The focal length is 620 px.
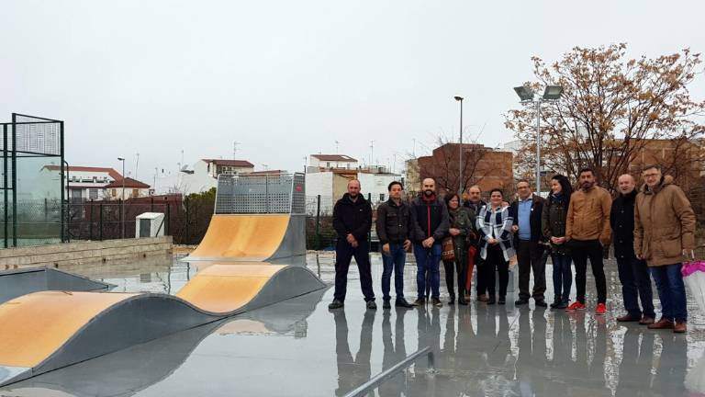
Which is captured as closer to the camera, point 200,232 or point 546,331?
point 546,331

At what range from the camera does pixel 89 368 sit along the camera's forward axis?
5.24 m

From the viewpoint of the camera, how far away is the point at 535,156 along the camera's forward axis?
23.5 m

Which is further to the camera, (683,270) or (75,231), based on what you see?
(75,231)

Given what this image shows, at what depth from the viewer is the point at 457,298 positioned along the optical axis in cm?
936

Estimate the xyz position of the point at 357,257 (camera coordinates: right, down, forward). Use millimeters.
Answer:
(68, 799, 8398)

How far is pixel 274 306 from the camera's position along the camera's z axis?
8.68 metres

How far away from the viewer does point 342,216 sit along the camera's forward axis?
27.5 ft

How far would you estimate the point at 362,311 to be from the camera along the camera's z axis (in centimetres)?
838

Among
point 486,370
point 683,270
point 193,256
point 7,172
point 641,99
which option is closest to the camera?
point 486,370

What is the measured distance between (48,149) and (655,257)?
496 inches

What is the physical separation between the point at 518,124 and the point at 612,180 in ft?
13.1

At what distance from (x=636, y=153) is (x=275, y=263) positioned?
14.1 m

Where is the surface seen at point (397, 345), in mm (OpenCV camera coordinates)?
(450, 1481, 6297)

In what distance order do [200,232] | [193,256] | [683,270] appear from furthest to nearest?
[200,232] > [193,256] > [683,270]

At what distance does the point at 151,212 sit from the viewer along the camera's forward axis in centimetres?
2094

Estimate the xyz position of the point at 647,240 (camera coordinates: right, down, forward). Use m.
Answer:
(3.25, 0.46, 6.85)

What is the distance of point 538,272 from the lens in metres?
8.67

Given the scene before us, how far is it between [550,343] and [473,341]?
30.4 inches

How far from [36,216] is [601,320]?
1210 centimetres

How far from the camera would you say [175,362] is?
5.51m

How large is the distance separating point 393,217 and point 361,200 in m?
0.49
